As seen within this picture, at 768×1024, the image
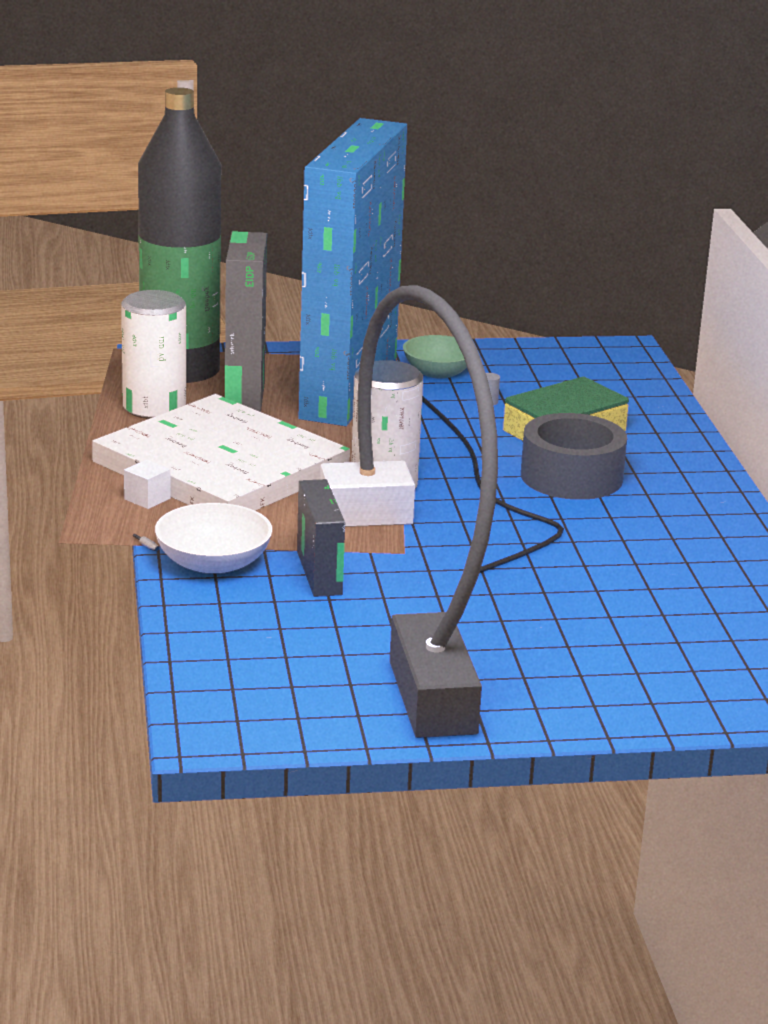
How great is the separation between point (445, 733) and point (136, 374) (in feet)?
2.217

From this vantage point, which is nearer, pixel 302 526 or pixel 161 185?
pixel 302 526

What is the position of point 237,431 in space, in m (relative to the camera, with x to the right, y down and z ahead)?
(-0.148, -0.081, 2.126)

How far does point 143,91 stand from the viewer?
11.584 ft

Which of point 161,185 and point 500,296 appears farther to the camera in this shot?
point 500,296

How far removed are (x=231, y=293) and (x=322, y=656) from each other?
524 millimetres

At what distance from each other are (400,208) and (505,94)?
7.952 ft

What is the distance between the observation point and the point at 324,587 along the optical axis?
1867 millimetres

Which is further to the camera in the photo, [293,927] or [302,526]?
[293,927]

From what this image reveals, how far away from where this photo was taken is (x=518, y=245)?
4.745 metres

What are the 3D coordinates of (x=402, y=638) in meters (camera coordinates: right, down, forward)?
(0.015, 0.103, 1.714)

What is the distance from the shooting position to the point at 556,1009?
8.822 ft

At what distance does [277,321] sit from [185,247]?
2.599 meters

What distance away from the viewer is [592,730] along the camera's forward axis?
1.690 m

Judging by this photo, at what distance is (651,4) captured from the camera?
438.0 centimetres

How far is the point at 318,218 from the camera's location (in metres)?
2.116

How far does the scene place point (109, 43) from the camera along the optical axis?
16.677 ft
